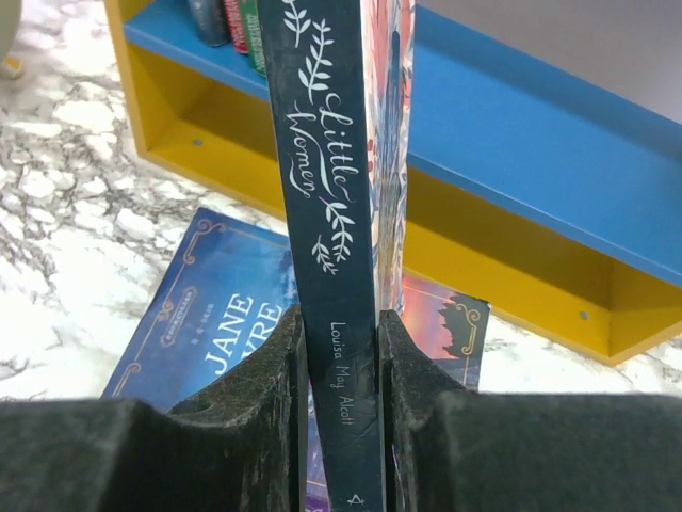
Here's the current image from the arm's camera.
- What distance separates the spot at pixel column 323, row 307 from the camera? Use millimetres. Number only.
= 121
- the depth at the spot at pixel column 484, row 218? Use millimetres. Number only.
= 493
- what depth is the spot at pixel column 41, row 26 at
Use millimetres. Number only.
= 530
